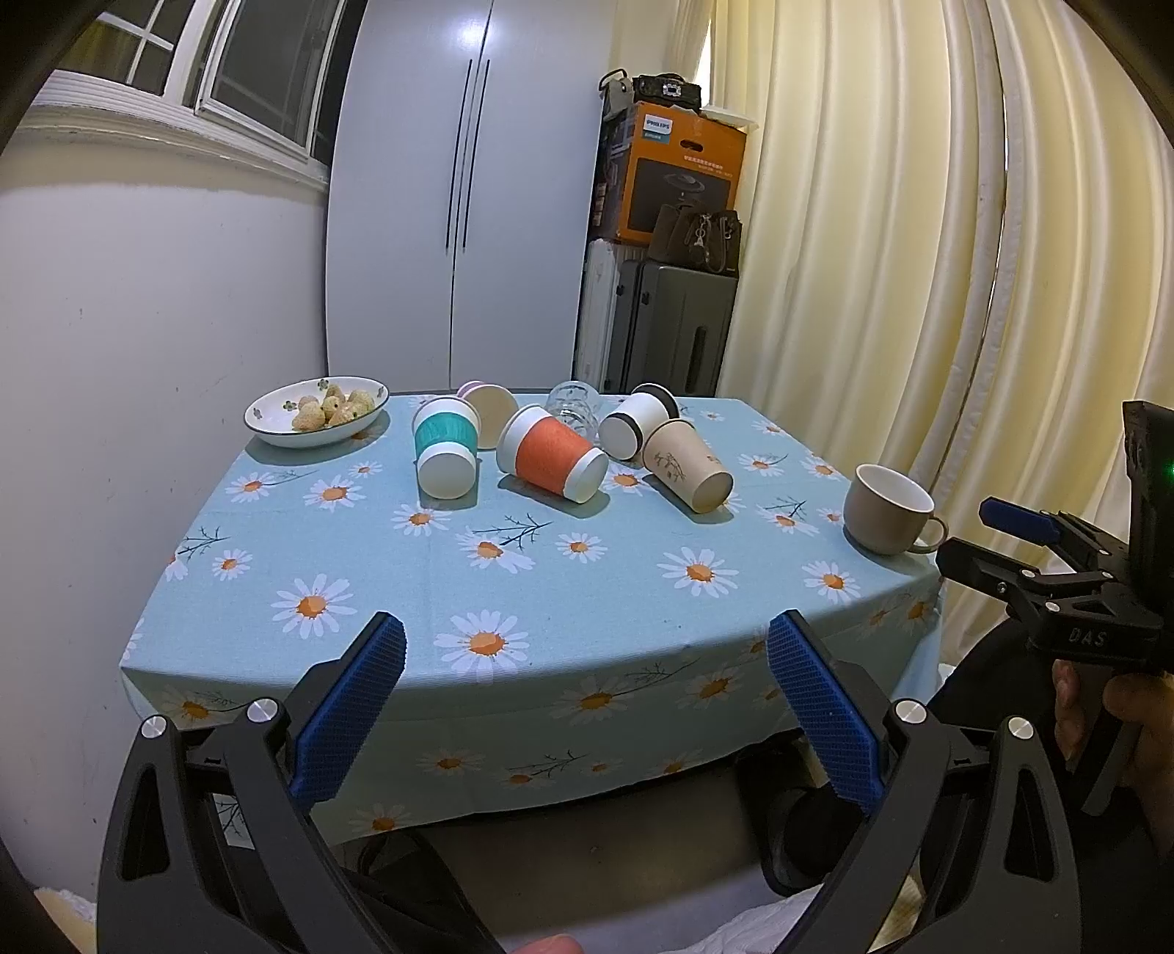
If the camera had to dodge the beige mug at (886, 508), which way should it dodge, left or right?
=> left
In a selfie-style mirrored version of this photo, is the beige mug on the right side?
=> no
